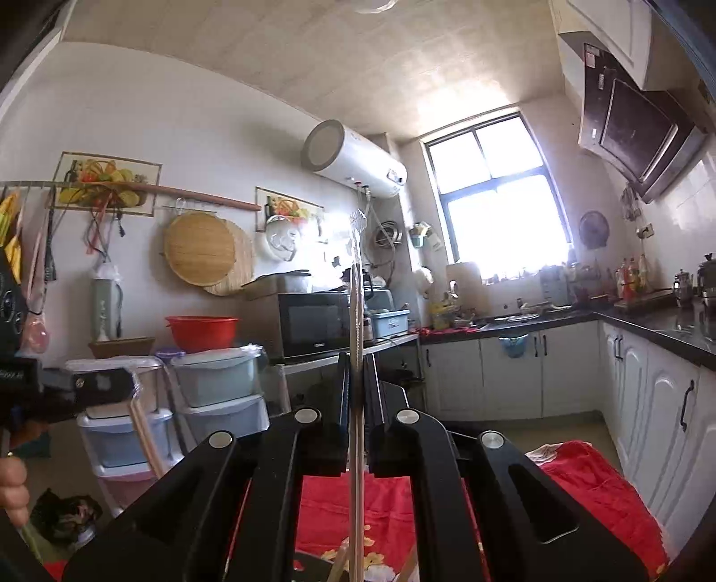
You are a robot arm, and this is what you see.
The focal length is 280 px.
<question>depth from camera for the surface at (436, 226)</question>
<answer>Roughly 2.42 m.</answer>
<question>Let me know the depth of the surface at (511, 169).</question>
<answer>Roughly 2.06 m.</answer>
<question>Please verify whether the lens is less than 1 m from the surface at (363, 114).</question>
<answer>Nope.</answer>
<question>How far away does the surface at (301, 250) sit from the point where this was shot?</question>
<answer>Roughly 1.62 m.</answer>
